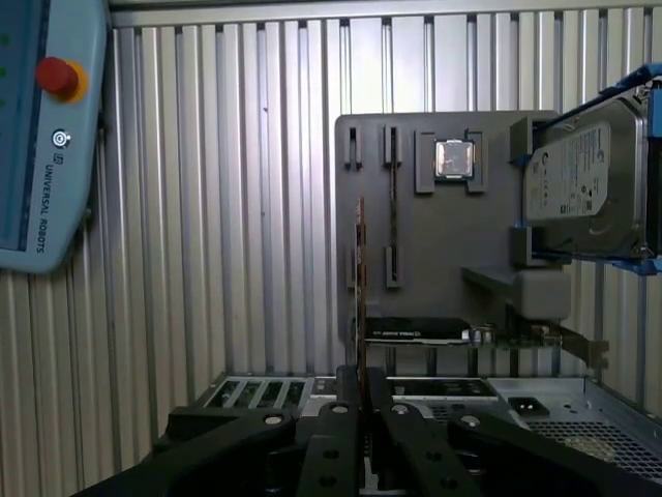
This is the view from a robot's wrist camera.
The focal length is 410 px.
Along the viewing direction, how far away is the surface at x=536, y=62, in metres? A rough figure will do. About 0.37 m from the camera.
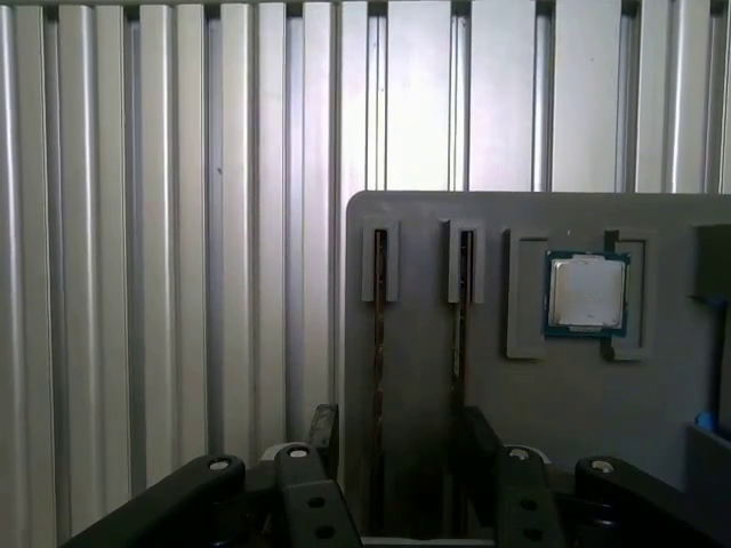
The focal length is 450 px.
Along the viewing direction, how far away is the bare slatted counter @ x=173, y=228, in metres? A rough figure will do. About 0.22 m from the camera.
